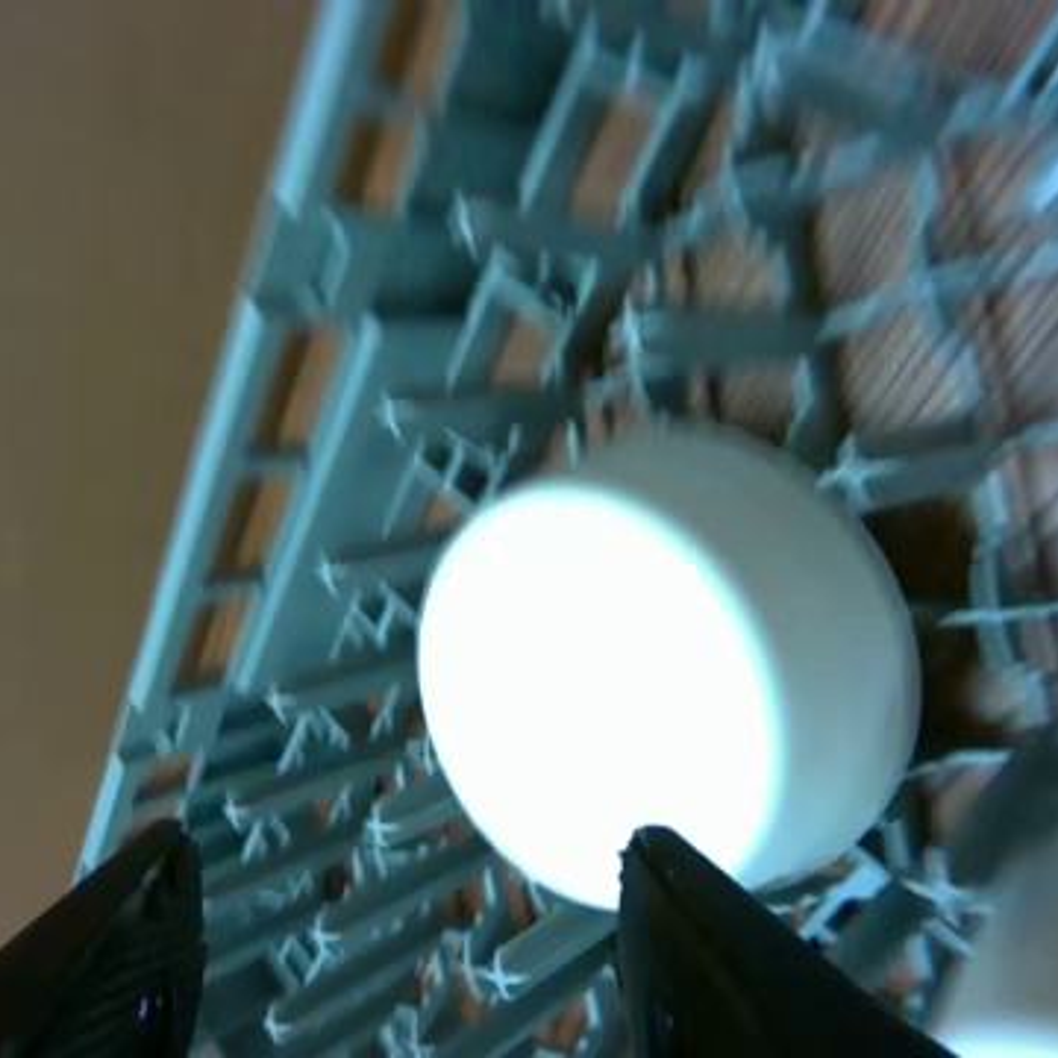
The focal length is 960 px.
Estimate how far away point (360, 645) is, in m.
0.379
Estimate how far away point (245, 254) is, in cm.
36.0
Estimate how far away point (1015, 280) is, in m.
0.221
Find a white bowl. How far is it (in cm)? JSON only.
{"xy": [671, 648], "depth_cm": 18.6}
